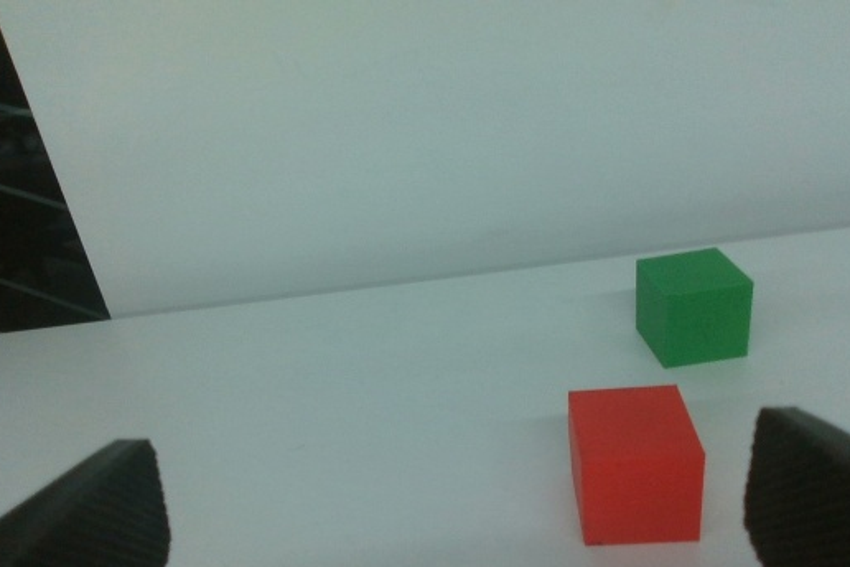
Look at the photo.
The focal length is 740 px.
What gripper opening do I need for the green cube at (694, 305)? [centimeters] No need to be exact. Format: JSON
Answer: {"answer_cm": 7}
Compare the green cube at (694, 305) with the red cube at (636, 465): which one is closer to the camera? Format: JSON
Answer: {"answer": "red cube"}
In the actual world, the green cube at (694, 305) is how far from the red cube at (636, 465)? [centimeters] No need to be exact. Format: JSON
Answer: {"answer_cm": 15}
